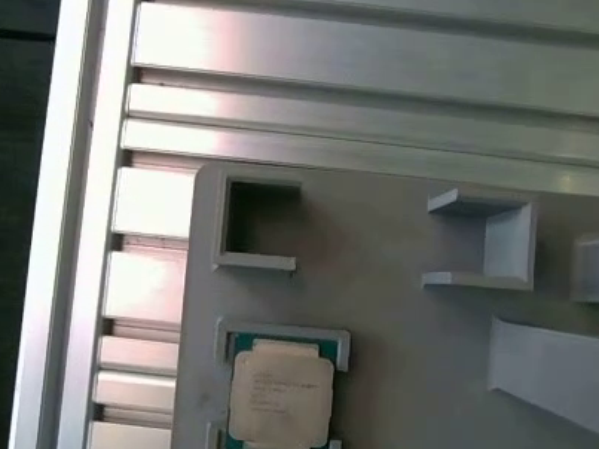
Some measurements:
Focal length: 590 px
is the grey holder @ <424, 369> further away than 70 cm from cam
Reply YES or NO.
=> NO.
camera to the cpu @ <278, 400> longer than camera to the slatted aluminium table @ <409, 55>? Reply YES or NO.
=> NO.
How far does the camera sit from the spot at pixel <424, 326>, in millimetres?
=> About 271 mm from the camera.
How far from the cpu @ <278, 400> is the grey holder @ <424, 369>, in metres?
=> Approximately 0.069 m.
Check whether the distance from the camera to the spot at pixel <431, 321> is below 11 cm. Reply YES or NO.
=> NO.
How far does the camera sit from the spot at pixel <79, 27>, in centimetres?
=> The depth is 27.8 cm.
